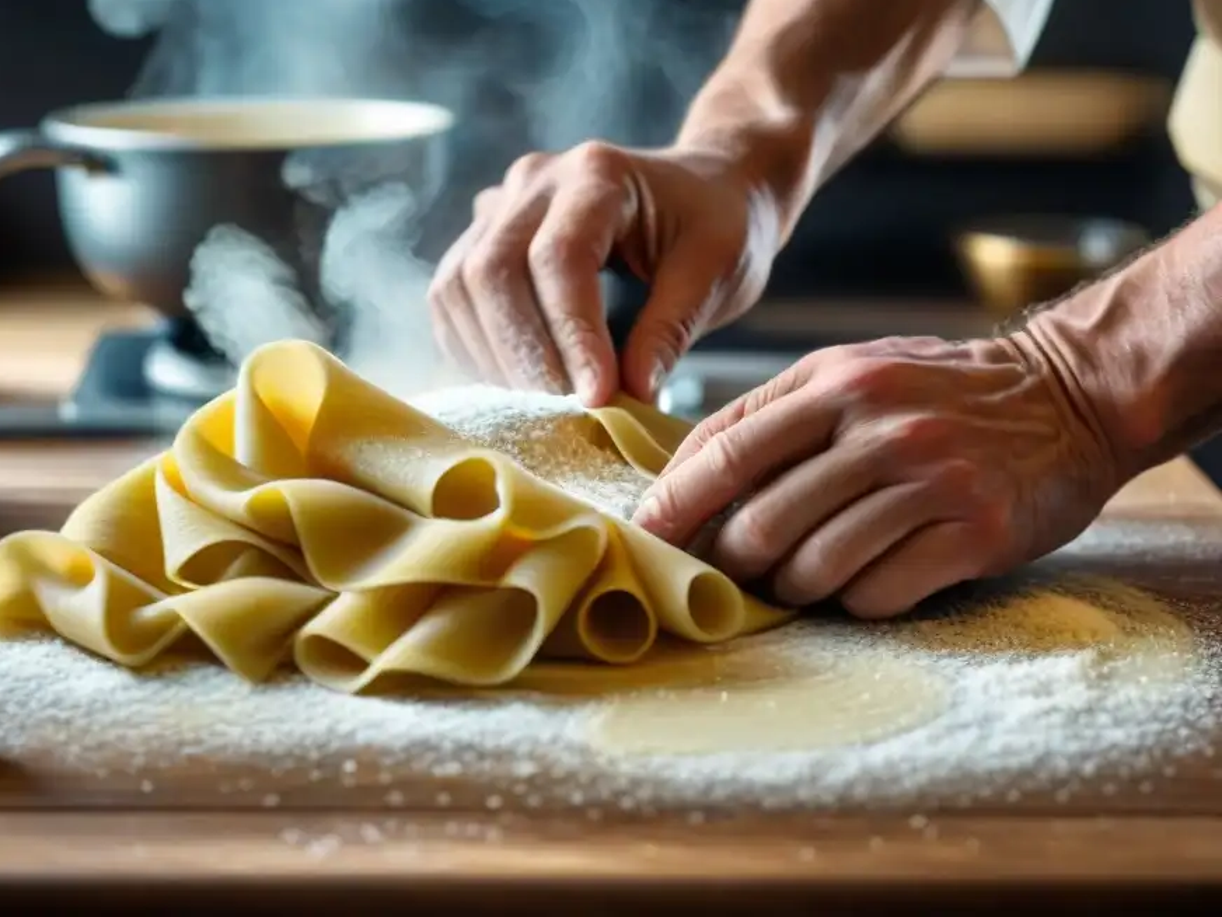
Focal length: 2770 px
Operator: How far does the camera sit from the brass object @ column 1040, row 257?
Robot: approximately 1.857 metres
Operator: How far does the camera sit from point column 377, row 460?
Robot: approximately 1.176 metres
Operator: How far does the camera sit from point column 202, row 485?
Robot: approximately 1.168 metres
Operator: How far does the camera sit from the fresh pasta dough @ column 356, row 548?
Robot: approximately 1.151 metres
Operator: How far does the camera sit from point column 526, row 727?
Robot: approximately 1.080 metres
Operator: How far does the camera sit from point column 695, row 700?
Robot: approximately 1.102 metres
